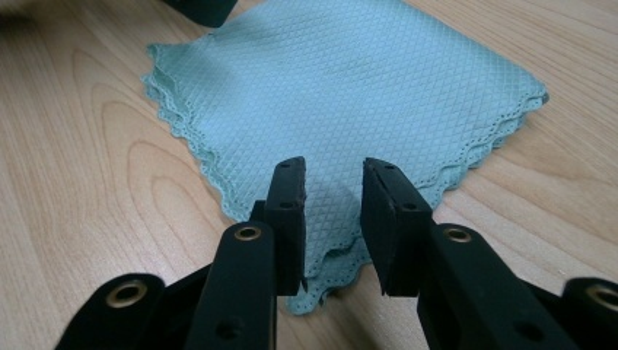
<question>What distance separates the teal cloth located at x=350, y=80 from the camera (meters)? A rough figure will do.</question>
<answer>0.14 meters</answer>
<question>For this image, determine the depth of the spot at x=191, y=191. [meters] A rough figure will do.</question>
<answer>0.12 meters</answer>
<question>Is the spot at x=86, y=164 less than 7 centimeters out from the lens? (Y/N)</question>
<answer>N</answer>
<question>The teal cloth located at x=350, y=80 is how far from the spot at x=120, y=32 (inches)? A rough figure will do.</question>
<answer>5 inches</answer>
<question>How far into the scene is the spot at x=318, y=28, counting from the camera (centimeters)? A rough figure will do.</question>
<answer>15 centimeters</answer>
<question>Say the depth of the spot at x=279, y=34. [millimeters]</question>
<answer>152 millimeters</answer>
